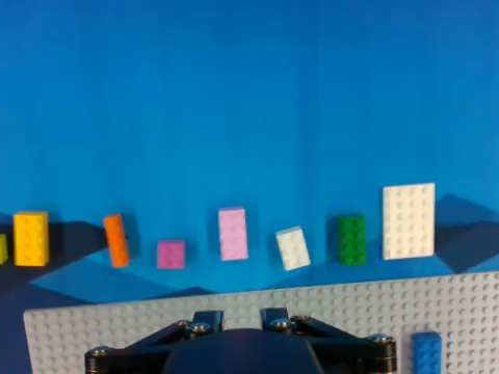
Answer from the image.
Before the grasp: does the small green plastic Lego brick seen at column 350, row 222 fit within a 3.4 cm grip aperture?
yep
